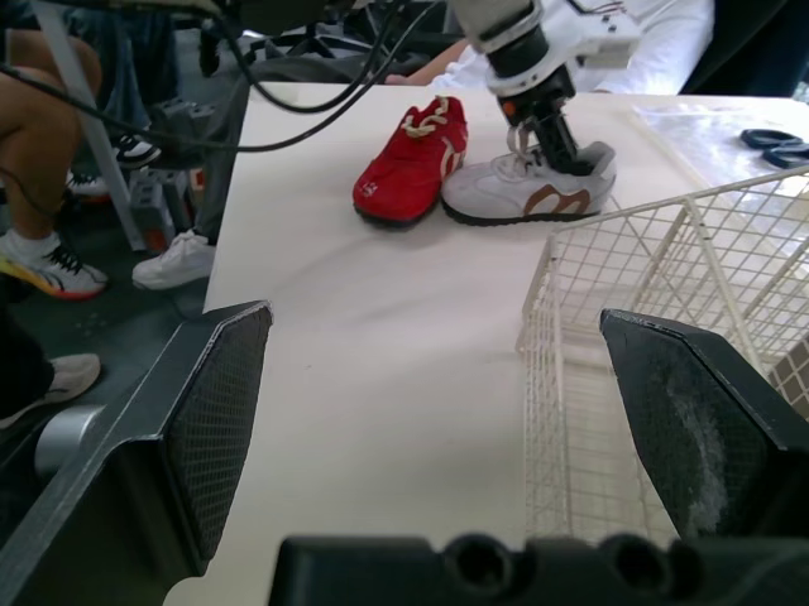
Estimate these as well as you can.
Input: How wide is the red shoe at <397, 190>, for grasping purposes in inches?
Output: 2.4
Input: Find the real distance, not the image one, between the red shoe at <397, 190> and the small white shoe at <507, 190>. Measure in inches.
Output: 3.8
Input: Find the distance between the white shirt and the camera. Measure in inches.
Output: 31.9
